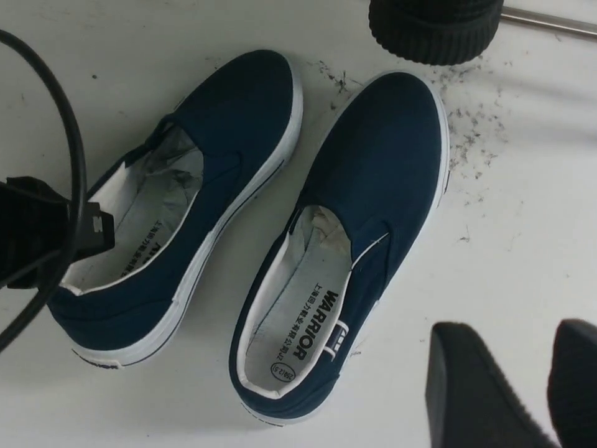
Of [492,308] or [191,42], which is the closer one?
[492,308]

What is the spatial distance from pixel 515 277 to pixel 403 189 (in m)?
0.11

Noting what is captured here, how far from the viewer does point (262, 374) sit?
36.9 centimetres

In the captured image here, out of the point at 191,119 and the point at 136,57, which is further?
the point at 136,57

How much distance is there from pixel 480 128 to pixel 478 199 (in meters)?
0.06

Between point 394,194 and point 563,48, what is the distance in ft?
0.76

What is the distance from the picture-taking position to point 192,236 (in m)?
0.35

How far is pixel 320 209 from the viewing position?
0.40 meters

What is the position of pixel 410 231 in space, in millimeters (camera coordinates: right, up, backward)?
(78, -5, -392)

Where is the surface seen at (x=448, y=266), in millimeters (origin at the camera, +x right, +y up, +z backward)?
(111, -31, -421)

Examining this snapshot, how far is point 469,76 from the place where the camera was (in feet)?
1.58

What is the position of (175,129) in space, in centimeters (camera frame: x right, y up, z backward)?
(-9.1, 6.9, -41.4)

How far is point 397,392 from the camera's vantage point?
389 mm

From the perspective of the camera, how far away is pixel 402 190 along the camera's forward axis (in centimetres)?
38.7

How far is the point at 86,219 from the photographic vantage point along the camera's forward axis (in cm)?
30.5

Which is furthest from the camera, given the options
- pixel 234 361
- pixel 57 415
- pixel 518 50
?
pixel 518 50

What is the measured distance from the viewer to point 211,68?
0.49m

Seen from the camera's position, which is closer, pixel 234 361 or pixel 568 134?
pixel 234 361

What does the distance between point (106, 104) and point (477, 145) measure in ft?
1.02

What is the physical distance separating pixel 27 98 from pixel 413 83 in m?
0.33

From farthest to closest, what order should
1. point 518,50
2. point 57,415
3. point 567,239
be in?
point 518,50, point 567,239, point 57,415

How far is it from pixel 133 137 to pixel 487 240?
295 millimetres

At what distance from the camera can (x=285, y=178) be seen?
45.1 centimetres
